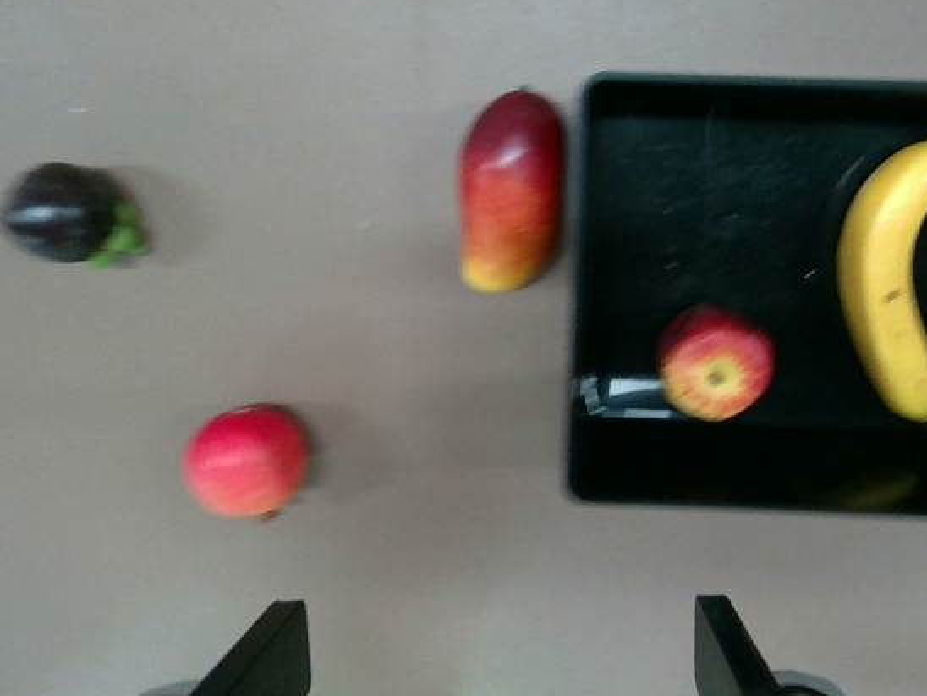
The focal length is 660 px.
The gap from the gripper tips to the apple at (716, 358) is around 267 mm.
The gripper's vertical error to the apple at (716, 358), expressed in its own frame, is 46 mm up.
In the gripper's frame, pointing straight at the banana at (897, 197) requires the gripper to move up.
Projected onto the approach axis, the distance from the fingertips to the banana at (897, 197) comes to 235 mm.
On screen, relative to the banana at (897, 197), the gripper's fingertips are lower.
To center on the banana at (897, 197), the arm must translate right.
